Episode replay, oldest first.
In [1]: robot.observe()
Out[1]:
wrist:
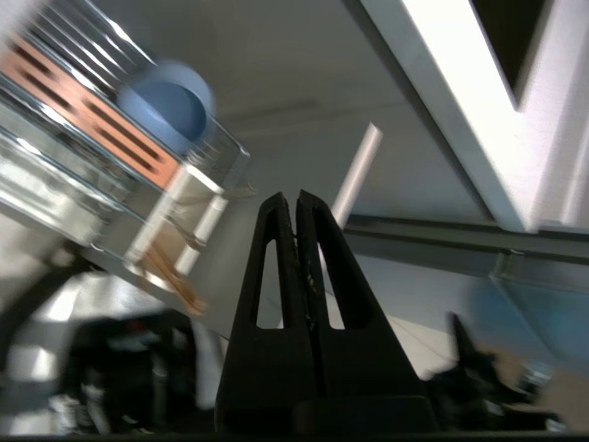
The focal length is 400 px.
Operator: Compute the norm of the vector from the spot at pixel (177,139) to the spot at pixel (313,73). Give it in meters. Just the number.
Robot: 0.198
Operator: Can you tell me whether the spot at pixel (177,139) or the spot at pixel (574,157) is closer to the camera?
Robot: spot at pixel (177,139)
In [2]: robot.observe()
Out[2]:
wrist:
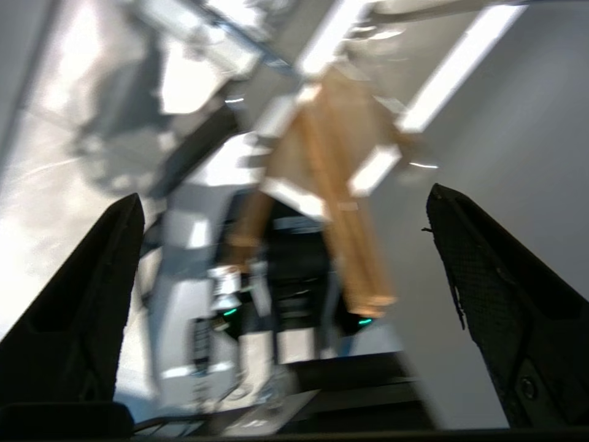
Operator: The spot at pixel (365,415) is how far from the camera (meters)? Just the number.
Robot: 0.350
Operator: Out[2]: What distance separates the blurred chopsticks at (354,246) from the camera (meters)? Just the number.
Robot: 0.220
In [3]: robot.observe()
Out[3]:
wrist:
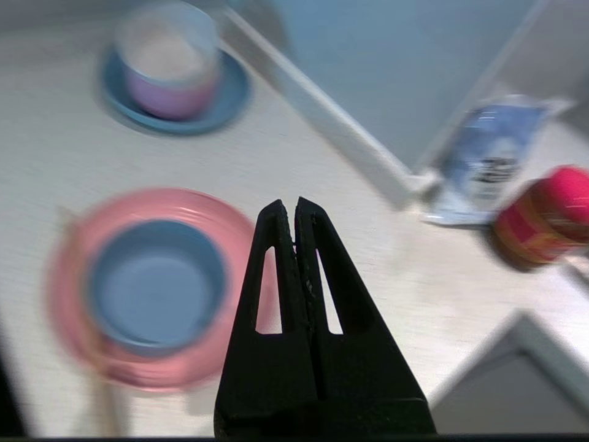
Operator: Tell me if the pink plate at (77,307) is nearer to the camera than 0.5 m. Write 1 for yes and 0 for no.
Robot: 1
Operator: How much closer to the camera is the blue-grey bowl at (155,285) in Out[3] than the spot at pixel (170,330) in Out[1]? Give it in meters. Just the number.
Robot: 0.586
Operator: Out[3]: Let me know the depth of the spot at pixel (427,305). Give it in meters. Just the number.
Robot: 0.420
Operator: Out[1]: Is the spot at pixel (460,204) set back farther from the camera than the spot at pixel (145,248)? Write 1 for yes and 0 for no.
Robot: 1
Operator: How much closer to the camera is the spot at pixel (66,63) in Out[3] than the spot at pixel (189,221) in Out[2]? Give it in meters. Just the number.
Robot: 0.142
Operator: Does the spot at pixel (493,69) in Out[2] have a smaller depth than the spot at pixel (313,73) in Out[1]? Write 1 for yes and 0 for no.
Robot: 1
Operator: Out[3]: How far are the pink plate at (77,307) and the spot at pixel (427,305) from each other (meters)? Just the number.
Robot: 0.332
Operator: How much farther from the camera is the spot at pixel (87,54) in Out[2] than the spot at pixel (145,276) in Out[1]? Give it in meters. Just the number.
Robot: 0.177
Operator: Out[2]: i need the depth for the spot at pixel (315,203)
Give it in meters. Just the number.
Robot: 0.246
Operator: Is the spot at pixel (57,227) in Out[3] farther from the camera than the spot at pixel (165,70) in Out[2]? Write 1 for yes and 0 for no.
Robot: 0
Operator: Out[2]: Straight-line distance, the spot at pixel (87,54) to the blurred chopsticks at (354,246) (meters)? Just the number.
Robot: 0.671
